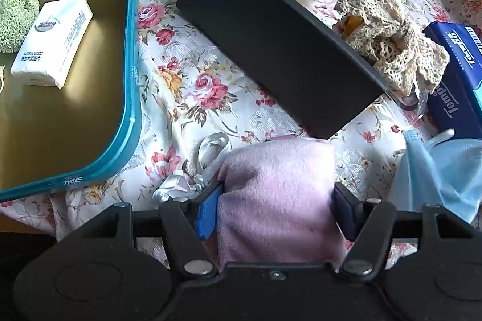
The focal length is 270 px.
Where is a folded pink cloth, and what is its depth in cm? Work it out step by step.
Location: (277, 178)
Edges: (219, 201), (331, 202)
Apparent span = √((331 − 219)² + (202 − 201)²) = 112 px
Real span ≈ 5.4 cm
Depth = focal length × real span / apparent span = 270 × 5.4 / 112 = 13.0 cm
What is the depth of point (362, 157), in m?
0.20
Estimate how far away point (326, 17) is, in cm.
23.5
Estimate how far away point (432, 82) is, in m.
0.17
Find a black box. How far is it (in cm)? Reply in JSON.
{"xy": [277, 40], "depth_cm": 16.5}
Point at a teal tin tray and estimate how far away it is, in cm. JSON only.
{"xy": [132, 91], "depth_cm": 14.3}
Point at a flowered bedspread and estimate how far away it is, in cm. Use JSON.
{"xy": [190, 91], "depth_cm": 17.8}
